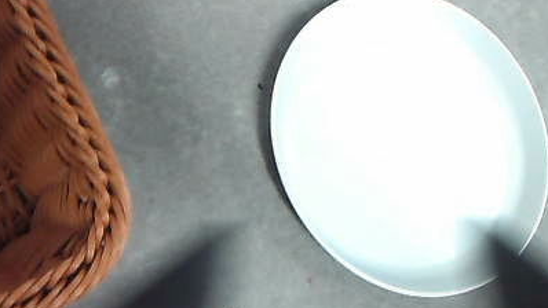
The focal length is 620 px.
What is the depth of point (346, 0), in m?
0.386
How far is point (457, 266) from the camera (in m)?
0.366
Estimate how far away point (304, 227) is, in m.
0.345
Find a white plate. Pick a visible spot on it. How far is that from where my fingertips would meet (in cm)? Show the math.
Where the fingertips would meet: at (359, 236), depth ~ 12.3 cm
White plate: at (406, 142), depth ~ 38.4 cm
Ahead = object depth - fingertip depth = 38.4 - 12.3 = 26.1 cm
Right of the fingertips ~ 3.1 cm
Down from the fingertips ~ 0.5 cm
Straight-line distance = sqrt(ahead**2 + right**2 + down**2) = sqrt(26.1**2 + 3.1**2 + 0.5**2) = 26.3 cm
